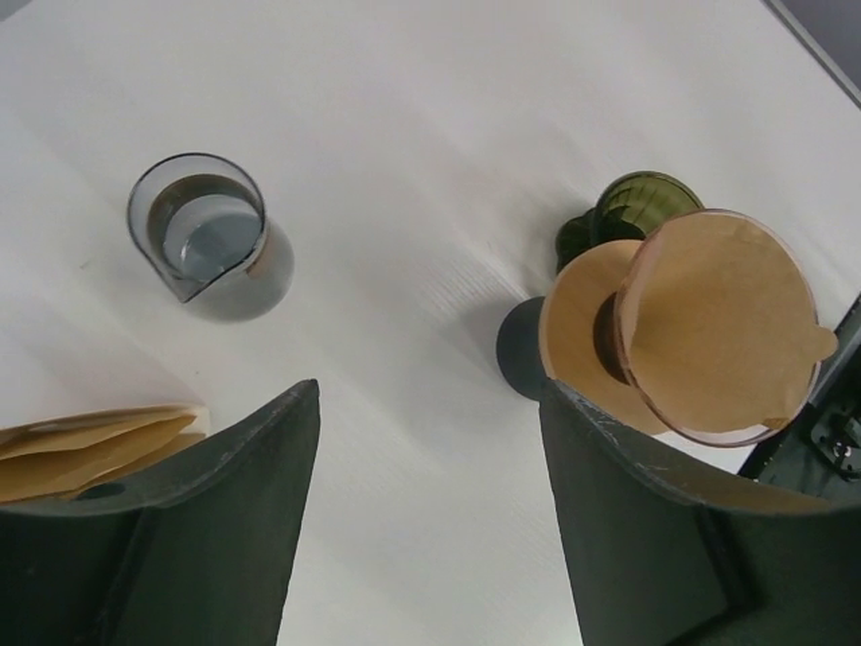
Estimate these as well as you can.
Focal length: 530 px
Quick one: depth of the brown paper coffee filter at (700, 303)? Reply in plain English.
The distance from the camera to the brown paper coffee filter at (700, 303) comes out to 29 cm.
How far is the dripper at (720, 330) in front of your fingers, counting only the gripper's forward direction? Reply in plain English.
The forward offset of the dripper at (720, 330) from the gripper's fingertips along the approach axis is 9 cm.
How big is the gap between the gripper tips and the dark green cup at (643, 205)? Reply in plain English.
From the fingertips, the distance to the dark green cup at (643, 205) comes to 35 cm.
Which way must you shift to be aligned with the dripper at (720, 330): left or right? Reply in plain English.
To center on the dripper at (720, 330), the arm must translate right.
